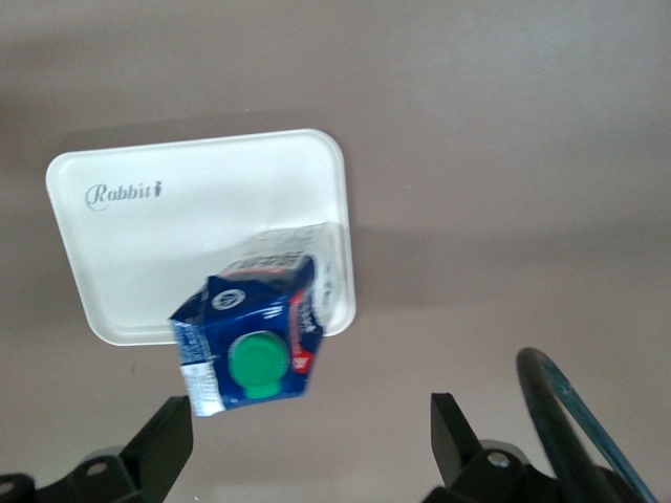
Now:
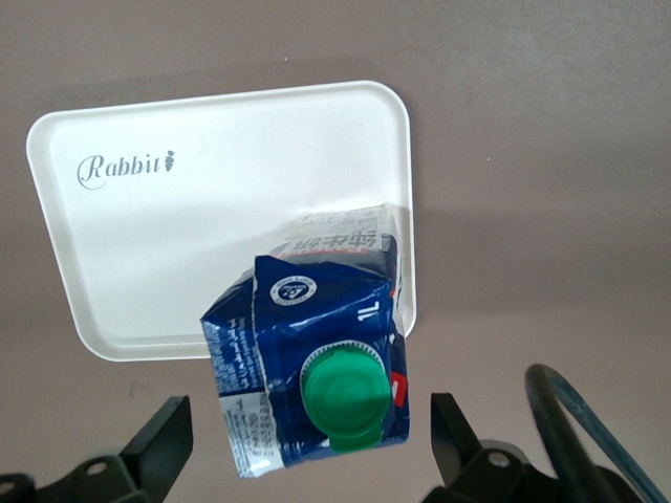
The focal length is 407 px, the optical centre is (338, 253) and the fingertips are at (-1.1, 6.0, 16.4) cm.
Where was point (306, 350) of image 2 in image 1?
[235, 337]
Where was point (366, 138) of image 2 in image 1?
[310, 172]
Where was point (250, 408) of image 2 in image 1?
[200, 372]
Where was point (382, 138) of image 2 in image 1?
[322, 172]
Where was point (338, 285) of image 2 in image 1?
[257, 296]
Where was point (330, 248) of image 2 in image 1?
[261, 268]
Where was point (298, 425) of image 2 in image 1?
[230, 383]
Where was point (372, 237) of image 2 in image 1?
[296, 258]
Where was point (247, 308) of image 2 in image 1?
[199, 311]
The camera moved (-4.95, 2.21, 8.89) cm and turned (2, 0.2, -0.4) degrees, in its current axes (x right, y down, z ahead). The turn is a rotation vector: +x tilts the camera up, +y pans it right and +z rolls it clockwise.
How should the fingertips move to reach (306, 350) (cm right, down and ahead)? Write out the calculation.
Same point in image 1: (235, 337)
Lens distortion: small
With the camera's turn undone = (235, 337) rotated by (-2, -0.2, 0.4) degrees = (232, 351)
Shift in x = 232 - 306 = -74 px
Pixels from centre = 232 - 338 = -106 px
Depth = (focal length * move right - pixels from centre * move ahead) / shift = (407 * (-4.95) - (-106) * 8.89) / (-74) = (-2014.65 - (-942.34)) / (-74) = -1072.31 / (-74) = 14.5 cm
Right of the camera = (x - centre x) * depth / focal length = (306 - 338) * 14.5 / 407 = -1.1 cm
Down from the camera = (y - centre y) * depth / focal length = (350 - 253) * 14.5 / 407 = 3.5 cm
From the fingertips = (right, down, depth) - fingertips = (-1.1, 3.5, 14.5) - (-1.1, 6.0, 16.4) = (0.0, -2.5, -1.9) cm
Would closing now pinch that exact spot? no
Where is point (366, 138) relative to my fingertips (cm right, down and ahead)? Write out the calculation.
Same point in image 1: (310, 172)
Lens distortion: small
With the camera's turn undone = (310, 172) rotated by (-2, -0.2, 0.4) degrees = (309, 186)
Shift in x = 309 - 366 = -57 px
Pixels from centre = 309 - 338 = -29 px
Depth = (focal length * move right - pixels from centre * move ahead) / shift = (407 * (-4.95) - (-29) * 8.89) / (-57) = (-2014.65 - (-257.81)) / (-57) = -1756.84 / (-57) = 30.8 cm
Right of the camera = (x - centre x) * depth / focal length = (366 - 338) * 30.8 / 407 = 2.1 cm
Down from the camera = (y - centre y) * depth / focal length = (138 - 253) * 30.8 / 407 = -8.7 cm
From the fingertips = (right, down, depth) - fingertips = (2.1, -8.7, 30.8) - (-1.1, 6.0, 16.4) = (3.2, -14.7, 14.4) cm
Would closing now pinch that exact spot? no
